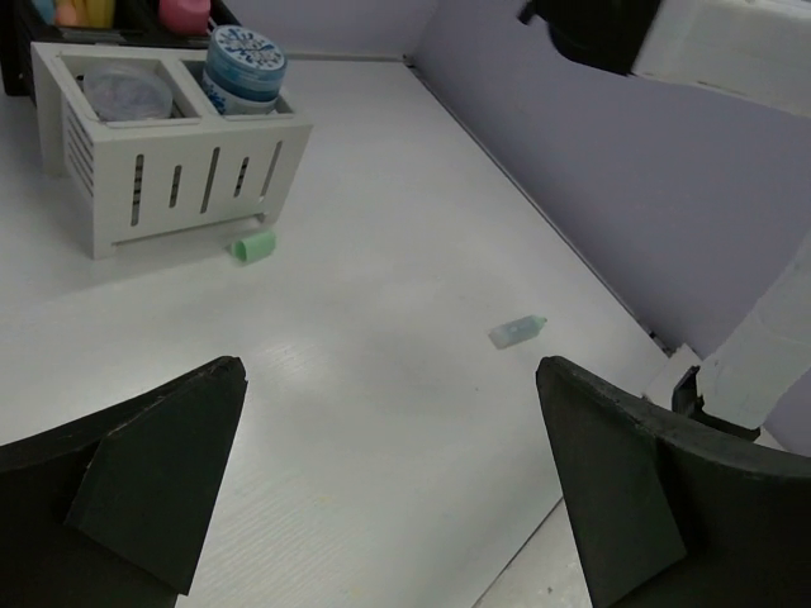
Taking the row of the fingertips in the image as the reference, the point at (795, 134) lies above it.
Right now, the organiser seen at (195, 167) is 33.7 centimeters from the gripper tips.
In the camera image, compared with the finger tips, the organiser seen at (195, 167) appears higher.
